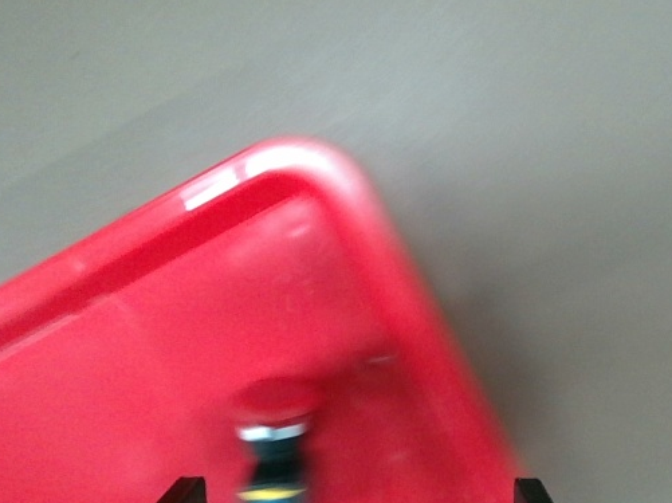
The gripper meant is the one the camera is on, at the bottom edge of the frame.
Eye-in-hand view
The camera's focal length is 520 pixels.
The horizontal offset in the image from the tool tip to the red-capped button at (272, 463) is 48 millimeters to the left.
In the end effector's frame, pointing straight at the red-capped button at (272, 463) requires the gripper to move down.
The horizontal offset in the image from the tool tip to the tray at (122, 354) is 121 millimeters to the left.
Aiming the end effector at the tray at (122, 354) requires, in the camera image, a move up.
